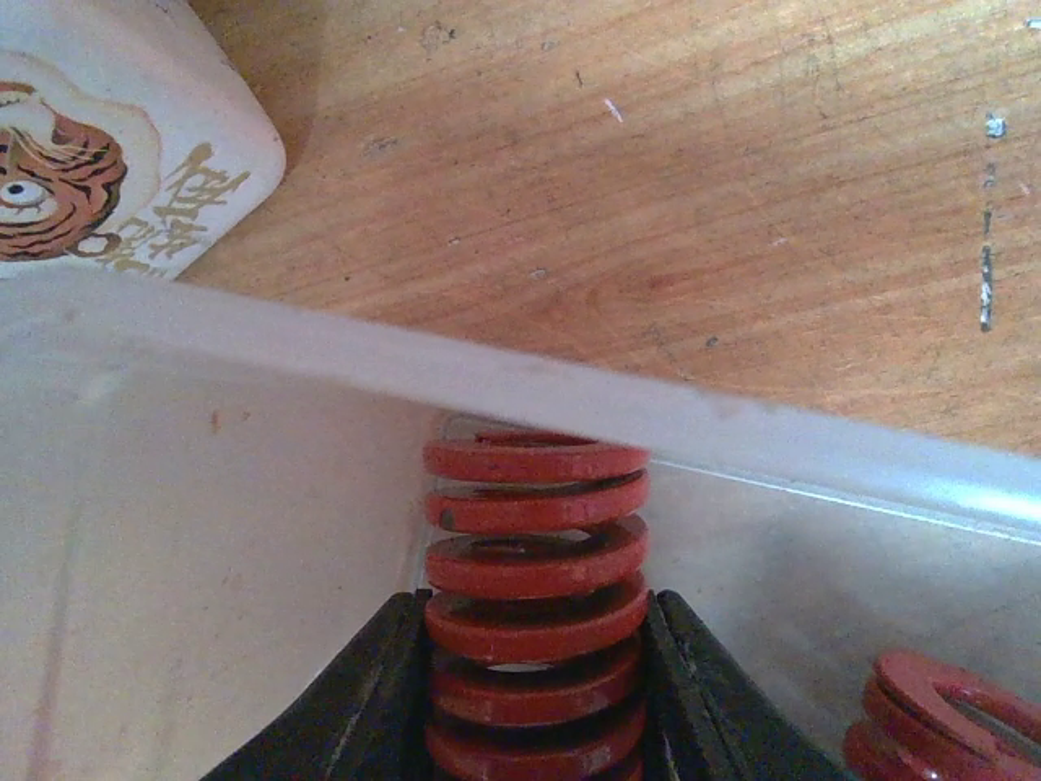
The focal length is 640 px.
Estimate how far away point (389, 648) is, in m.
0.07
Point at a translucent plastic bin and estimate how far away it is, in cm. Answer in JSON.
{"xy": [244, 334], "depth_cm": 11.0}
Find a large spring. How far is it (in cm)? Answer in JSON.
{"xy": [537, 562], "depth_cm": 7.6}
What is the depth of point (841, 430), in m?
0.10
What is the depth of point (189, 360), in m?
0.11
